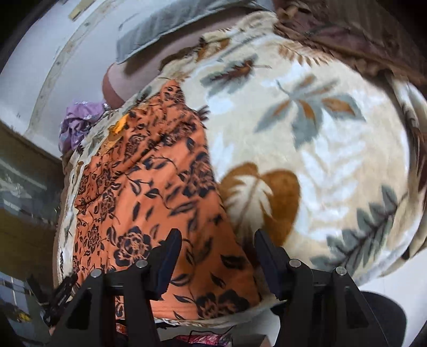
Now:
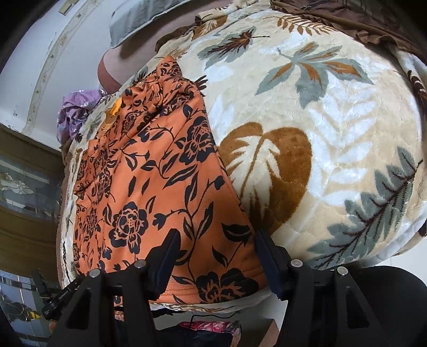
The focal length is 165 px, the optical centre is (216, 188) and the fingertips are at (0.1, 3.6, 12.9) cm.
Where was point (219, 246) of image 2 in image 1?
[217, 272]
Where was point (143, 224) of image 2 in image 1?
[147, 248]
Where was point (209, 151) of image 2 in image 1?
[210, 189]
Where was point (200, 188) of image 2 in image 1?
[201, 221]
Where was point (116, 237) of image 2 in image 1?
[120, 257]
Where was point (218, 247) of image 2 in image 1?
[216, 272]
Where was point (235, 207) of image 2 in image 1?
[231, 241]
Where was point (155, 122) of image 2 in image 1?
[159, 151]
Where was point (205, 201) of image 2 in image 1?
[205, 233]
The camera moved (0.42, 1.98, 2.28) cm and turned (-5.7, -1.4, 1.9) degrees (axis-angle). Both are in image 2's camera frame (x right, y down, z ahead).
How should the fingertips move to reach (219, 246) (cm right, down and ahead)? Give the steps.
Match in image 1: (217, 272)
Lens distortion: small
Corrected for the turn = (217, 272) rotated by (5.7, 1.4, -1.9) degrees = (223, 252)
Shift in y = 252 − 246 = 6 px, too small to triangulate
Depth ≈ 13.7 cm
Right of the camera ≈ 0.3 cm
Down from the camera ≈ 5.1 cm
From the fingertips = (right, down, depth) − fingertips = (0.3, 5.1, 13.7) − (0.1, 3.6, 12.9) = (0.2, 1.5, 0.8) cm
Between the fingers? maybe
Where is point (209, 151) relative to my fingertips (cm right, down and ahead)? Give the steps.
Match in image 1: (210, 189)
Lens distortion: small
Corrected for the turn = (210, 189) rotated by (5.7, 1.4, -1.9) degrees = (214, 173)
Shift in y = 173 − 151 = 22 px
Pixels from centre = 173 − 188 = -15 px
Depth = (focal length × move down − pixels from centre × move ahead) / shift = (165 × 1.98 − (-15) × 2.28) / 22 = (326.7 − (-34.2)) / 22 = 360.9 / 22 = 16.4 cm
Right of the camera = (x − centre x) × depth / focal length = (209 − 216) × 16.4 / 165 = -0.7 cm
Down from the camera = (y − centre y) × depth / focal length = (151 − 188) × 16.4 / 165 = -3.7 cm
From the fingertips = (right, down, depth) − fingertips = (-0.7, -3.7, 16.4) − (0.1, 3.6, 12.9) = (-0.8, -7.3, 3.5) cm
Between the fingers? no
